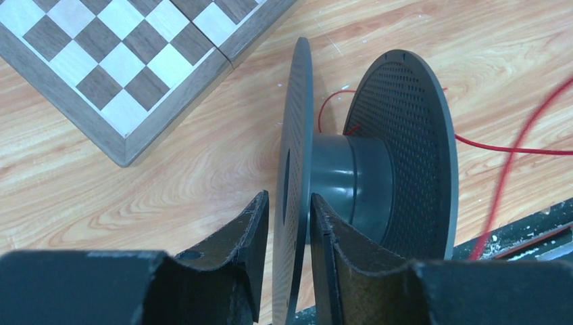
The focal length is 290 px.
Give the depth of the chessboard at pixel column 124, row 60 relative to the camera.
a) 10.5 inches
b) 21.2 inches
a
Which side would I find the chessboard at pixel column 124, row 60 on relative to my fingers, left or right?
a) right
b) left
b
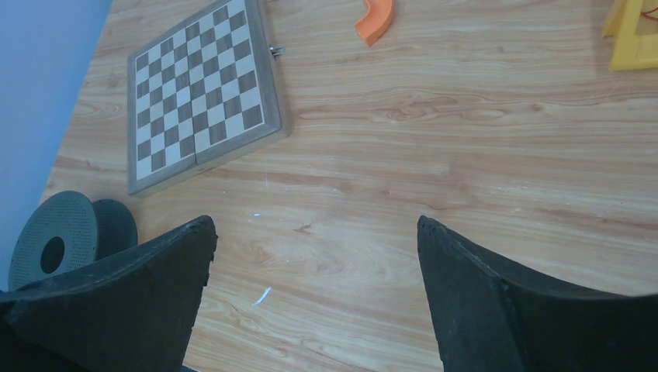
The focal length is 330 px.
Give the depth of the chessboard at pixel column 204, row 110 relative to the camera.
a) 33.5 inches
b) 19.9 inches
b
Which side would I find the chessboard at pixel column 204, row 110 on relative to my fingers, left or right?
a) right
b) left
b
